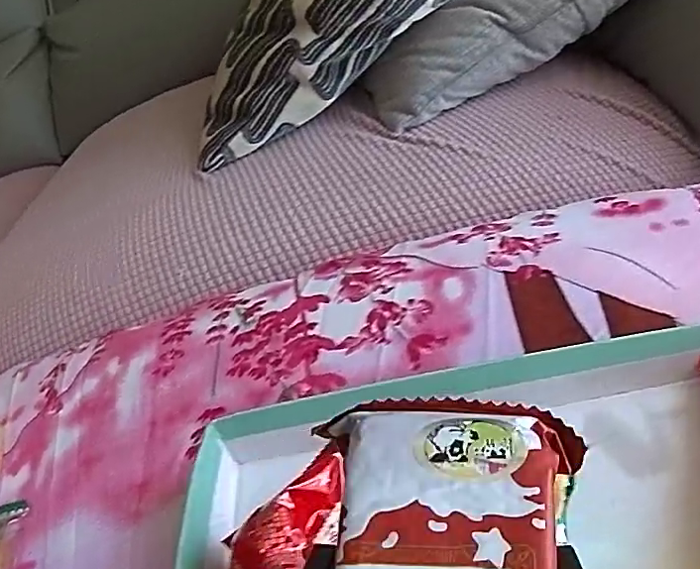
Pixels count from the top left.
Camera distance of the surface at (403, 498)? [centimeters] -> Roughly 10.1 cm from the viewpoint.
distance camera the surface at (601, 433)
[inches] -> 9.3 in from the camera.
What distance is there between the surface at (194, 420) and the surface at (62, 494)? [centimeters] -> It comes to 8.9 cm.
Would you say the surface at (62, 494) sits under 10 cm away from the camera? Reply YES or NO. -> NO.
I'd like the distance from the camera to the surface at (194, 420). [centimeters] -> The surface at (194, 420) sits about 31.1 cm away.
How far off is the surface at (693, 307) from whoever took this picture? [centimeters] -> 27.9 cm.
